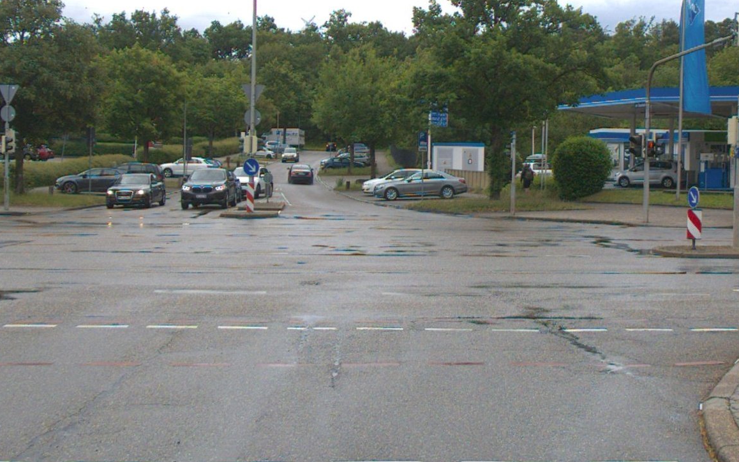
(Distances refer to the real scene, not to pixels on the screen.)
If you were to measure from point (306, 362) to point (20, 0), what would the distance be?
39.7 metres

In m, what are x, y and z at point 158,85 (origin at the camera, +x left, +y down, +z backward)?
(13.71, -9.02, -67.68)

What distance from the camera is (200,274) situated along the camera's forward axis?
16.0 m

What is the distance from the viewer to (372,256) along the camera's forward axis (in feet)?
65.5

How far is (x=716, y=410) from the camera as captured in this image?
6.67 meters

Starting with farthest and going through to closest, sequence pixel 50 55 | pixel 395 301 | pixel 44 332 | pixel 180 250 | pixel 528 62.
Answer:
1. pixel 50 55
2. pixel 528 62
3. pixel 180 250
4. pixel 395 301
5. pixel 44 332

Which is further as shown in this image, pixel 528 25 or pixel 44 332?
pixel 528 25

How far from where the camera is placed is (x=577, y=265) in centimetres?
1797

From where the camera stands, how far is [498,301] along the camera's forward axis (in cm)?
1292

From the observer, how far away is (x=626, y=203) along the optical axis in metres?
44.7

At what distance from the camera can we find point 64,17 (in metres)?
46.7

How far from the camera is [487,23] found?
44.4m

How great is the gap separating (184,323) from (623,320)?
475cm

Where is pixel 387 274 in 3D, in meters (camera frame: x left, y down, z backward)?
(-0.28, 0.64, -16.04)

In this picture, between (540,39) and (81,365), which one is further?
(540,39)

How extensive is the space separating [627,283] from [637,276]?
1143 millimetres

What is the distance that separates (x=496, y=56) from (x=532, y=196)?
8173mm

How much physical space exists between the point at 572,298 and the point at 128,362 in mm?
6656

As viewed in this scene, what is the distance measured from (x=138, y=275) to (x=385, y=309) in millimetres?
4987

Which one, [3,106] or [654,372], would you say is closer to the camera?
[654,372]

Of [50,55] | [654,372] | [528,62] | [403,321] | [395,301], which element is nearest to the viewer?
[654,372]

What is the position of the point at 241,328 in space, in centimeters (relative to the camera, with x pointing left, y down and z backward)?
(128, 93, -1055)

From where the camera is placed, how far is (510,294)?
13663 mm
